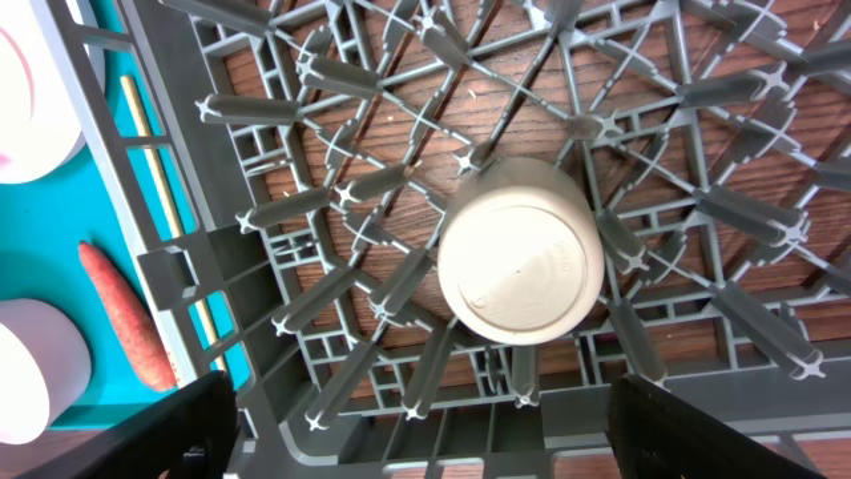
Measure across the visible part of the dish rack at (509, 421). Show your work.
Actual span ~ 27.8 cm
Opposite edges: (126, 238), (806, 238)
Apparent span = 806 - 126 = 680 px
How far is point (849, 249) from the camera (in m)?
0.217
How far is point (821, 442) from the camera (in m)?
0.184
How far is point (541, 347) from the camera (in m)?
0.273
